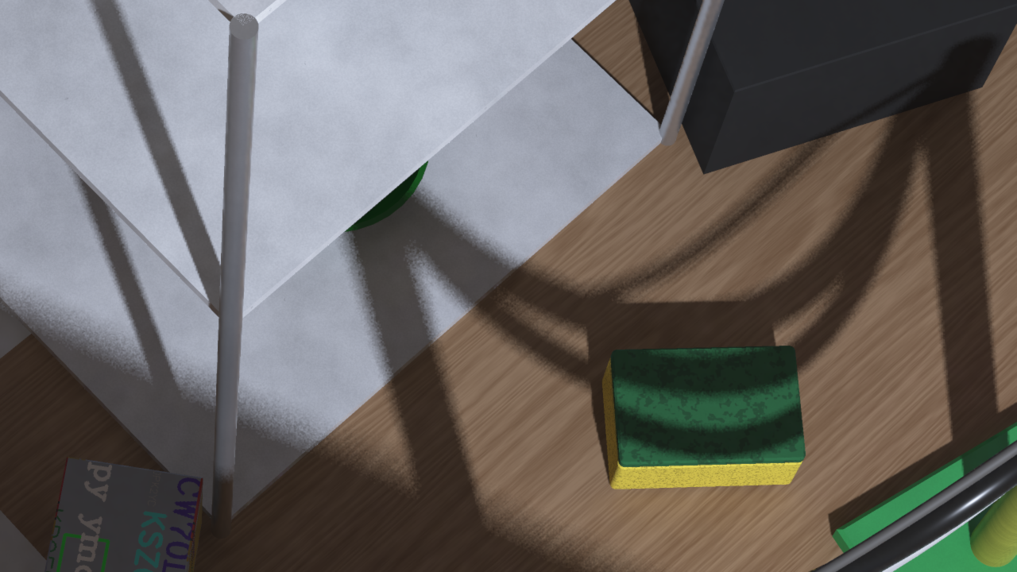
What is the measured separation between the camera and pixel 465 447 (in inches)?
60.88

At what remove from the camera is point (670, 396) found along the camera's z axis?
1524mm

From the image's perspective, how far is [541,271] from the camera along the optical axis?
158.5 centimetres

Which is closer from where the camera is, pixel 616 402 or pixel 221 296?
pixel 221 296

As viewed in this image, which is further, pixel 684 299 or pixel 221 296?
pixel 684 299

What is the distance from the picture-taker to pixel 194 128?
4.272 feet

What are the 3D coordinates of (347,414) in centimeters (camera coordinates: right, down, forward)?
(-7.7, 6.2, 154.1)

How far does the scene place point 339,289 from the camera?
1564 millimetres

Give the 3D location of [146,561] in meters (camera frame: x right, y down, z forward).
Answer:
(-0.162, 0.123, 1.435)

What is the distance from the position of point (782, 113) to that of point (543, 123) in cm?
12.2

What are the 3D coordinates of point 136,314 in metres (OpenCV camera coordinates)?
(-0.179, 0.014, 1.549)

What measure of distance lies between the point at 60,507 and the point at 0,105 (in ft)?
0.791

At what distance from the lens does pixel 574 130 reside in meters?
1.608

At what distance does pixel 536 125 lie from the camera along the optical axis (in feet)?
5.273

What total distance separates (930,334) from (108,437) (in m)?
0.407

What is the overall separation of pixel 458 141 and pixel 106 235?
7.11 inches

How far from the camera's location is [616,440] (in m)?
1.518

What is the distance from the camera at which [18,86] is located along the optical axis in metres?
1.301

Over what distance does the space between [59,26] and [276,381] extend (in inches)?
11.21

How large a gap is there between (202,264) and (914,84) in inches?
18.43
